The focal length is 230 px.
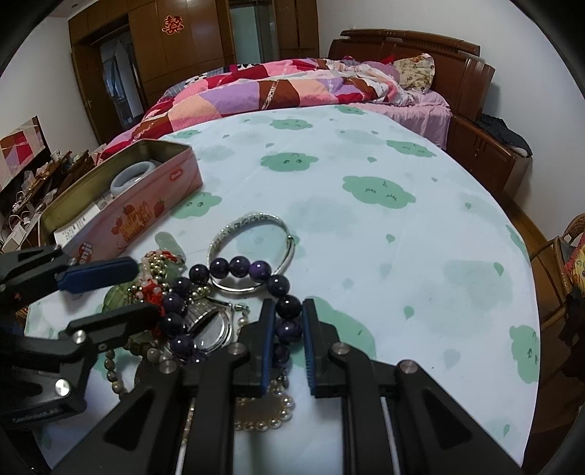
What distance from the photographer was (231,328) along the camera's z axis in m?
0.120

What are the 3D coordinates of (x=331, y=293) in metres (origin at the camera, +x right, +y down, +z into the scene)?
(0.028, 0.028, 0.136)

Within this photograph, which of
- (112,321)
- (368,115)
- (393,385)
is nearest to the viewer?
(393,385)

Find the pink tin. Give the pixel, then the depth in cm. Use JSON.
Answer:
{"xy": [146, 216], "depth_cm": 18.8}

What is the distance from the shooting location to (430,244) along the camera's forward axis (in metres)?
0.148

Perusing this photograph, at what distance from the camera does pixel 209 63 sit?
2.157 meters

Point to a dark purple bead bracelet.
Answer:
(238, 269)

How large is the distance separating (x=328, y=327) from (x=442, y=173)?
234 millimetres

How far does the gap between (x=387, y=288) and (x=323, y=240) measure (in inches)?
2.29

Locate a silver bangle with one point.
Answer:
(252, 223)

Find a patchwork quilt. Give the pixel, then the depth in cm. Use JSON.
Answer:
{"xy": [285, 91], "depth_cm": 81.3}

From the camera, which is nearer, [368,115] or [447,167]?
[447,167]

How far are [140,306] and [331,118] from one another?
36.4 cm

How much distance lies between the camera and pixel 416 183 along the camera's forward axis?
197 millimetres

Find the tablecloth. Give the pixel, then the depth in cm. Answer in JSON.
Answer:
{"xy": [366, 154], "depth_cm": 24.0}

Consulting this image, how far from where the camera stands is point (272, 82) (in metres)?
0.823

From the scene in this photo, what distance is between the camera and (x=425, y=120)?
3.103 ft

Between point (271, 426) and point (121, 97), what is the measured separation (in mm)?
5006

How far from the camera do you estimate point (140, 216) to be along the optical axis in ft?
0.595

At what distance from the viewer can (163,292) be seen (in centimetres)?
11.8

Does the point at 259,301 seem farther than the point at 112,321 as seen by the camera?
Yes

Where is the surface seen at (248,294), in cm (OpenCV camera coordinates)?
(-2.4, 2.9, 14.0)
